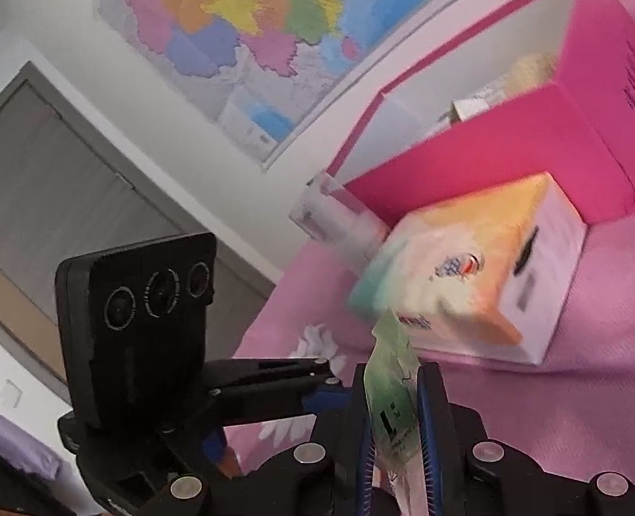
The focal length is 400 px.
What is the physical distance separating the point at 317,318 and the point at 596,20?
377 millimetres

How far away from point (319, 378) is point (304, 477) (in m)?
0.131

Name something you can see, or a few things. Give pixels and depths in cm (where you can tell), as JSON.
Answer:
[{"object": "clear bottle", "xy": [331, 217]}, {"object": "pale green pouch", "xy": [393, 401], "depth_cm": 11.0}]

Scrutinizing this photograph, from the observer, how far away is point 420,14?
0.364 metres

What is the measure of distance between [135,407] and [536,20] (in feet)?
1.223

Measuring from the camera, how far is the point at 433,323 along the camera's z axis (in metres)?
0.194

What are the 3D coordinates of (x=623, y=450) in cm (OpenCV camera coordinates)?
(10.7, 7.1, 10.2)

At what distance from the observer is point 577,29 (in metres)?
0.147

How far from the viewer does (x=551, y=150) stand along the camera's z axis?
0.536ft

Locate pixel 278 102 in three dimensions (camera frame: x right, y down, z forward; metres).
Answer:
(-0.076, -0.270, 0.672)

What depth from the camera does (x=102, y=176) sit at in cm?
145.2

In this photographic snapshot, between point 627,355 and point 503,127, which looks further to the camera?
point 503,127

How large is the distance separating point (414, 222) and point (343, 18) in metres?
0.327

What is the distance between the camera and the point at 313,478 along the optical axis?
0.071 metres

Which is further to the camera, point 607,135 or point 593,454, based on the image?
point 607,135

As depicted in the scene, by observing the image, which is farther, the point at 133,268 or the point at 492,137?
the point at 492,137

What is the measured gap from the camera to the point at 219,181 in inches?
48.24

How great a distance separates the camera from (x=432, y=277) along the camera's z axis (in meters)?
0.190
